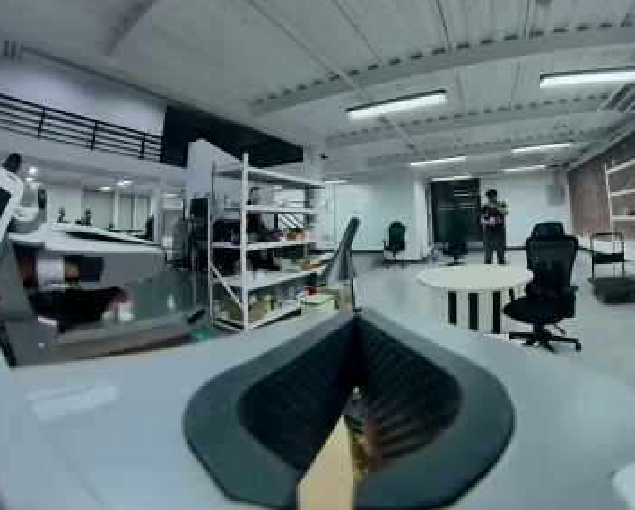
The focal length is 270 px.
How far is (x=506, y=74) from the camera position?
200.9 cm

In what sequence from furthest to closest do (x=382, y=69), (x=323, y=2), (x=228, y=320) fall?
(x=228, y=320) > (x=382, y=69) > (x=323, y=2)

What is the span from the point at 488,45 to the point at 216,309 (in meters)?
3.883

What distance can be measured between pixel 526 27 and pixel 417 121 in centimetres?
231.9

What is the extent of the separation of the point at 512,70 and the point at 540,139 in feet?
9.018

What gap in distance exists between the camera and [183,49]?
6.390ft

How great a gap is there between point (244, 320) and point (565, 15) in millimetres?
3956

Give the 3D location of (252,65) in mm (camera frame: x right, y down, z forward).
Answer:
(-721, -1828, 2265)

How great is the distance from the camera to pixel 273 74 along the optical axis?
242.6 centimetres

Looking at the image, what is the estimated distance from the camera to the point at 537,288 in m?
1.940

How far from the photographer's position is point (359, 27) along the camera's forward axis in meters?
1.634

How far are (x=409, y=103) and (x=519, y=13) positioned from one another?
1.295 m

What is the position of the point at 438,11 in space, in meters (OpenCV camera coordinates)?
(0.855, -1.744, 1.331)

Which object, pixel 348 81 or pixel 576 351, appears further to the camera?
pixel 348 81

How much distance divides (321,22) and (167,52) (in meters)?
1.534

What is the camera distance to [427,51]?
1.844 metres

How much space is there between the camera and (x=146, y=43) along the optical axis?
5.939ft

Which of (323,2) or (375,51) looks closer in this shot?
(323,2)

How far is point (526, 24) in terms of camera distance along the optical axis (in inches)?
48.60

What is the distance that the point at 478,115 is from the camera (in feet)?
10.097

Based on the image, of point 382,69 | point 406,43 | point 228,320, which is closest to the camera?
point 406,43

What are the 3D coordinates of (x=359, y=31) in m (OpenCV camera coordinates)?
(0.293, -1.774, 1.679)

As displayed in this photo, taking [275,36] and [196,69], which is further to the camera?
[196,69]
